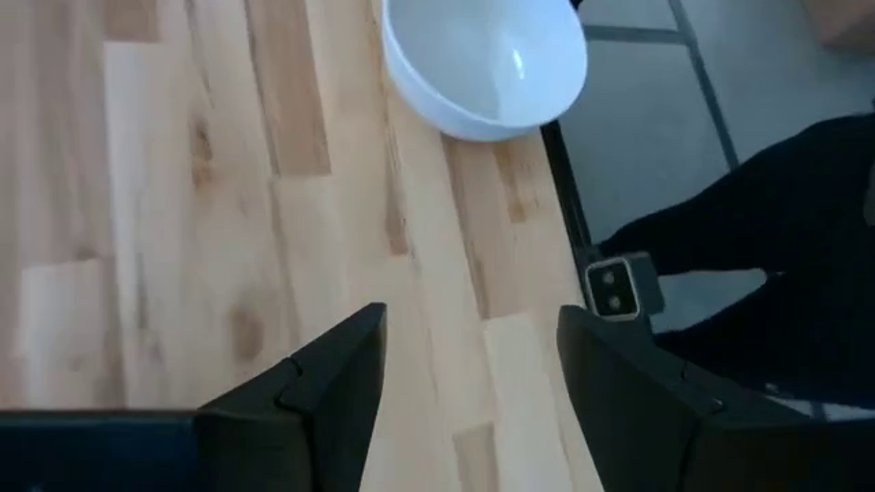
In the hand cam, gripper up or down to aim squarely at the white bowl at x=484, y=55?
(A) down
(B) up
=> B
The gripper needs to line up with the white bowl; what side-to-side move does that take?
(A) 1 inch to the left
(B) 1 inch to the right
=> B
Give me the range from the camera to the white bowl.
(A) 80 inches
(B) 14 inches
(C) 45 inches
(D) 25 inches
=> B
